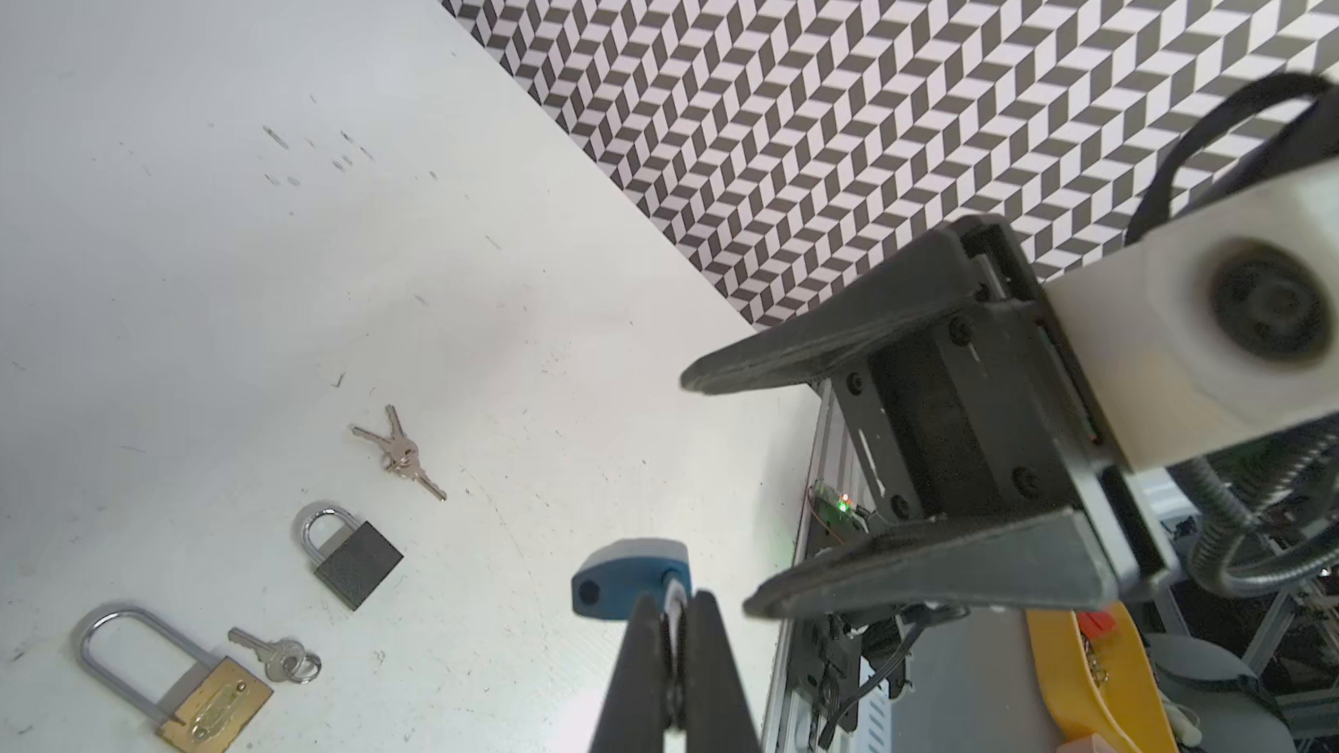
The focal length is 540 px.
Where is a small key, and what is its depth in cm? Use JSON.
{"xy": [288, 660], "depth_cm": 25.4}
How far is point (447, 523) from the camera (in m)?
0.33
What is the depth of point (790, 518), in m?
0.53
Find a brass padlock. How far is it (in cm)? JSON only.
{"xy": [207, 721], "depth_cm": 22.4}
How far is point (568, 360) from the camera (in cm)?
46.5
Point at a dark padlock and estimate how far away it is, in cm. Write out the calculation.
Pixel: (364, 559)
Opposite edges: (305, 515), (379, 583)
Size in the image = √((379 - 305)² + (583 - 515)²) = 100 px
Actual size ≈ 5.3 cm
Depth = focal length · actual size / size in the image = 540 · 5.3 / 100 = 28.6 cm
